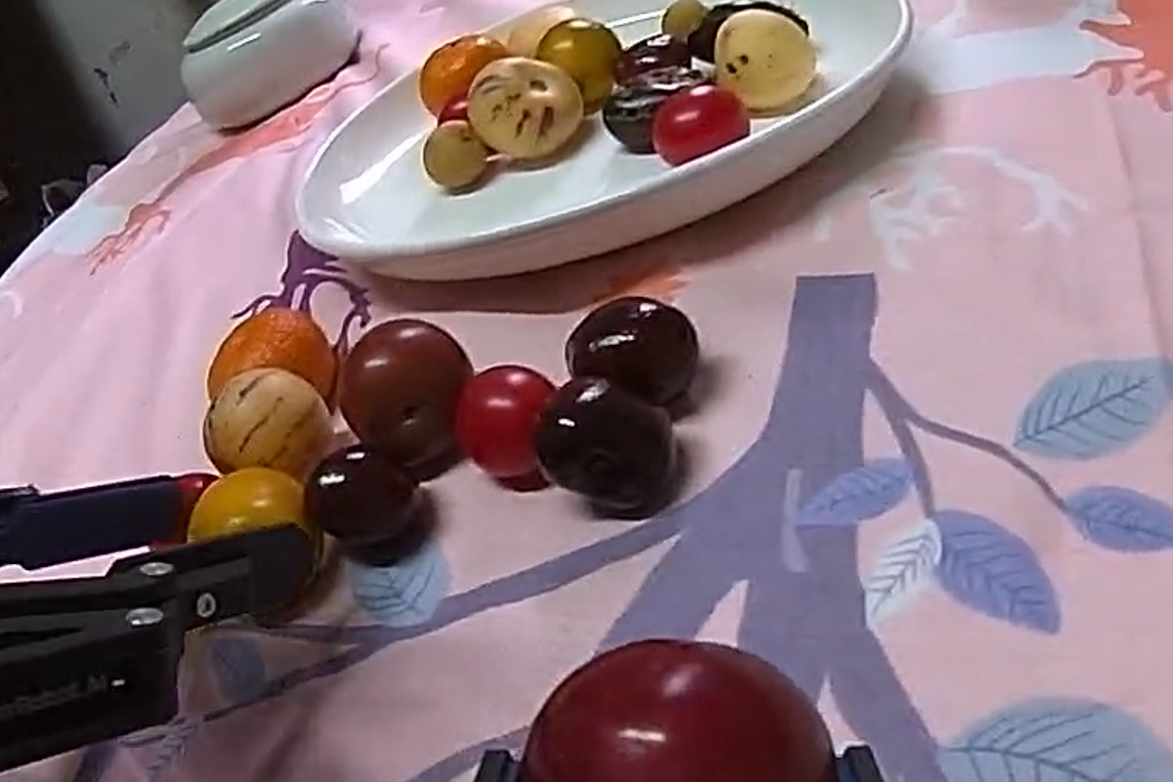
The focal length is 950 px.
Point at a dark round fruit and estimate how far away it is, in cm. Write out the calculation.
Pixel: (606, 442)
Endpoints: (542, 410), (673, 483)
Apparent span = sqrt((673 - 542)**2 + (483 - 410)**2) = 150 px
Actual span ~ 3.5 cm
Distance from the camera = focal length * actual span / apparent span = 950 * 3.5 / 150 = 22.2 cm
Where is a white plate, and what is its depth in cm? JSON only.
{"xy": [367, 206], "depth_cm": 36.7}
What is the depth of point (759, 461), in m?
0.23
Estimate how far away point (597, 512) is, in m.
0.23
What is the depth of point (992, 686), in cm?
16.7
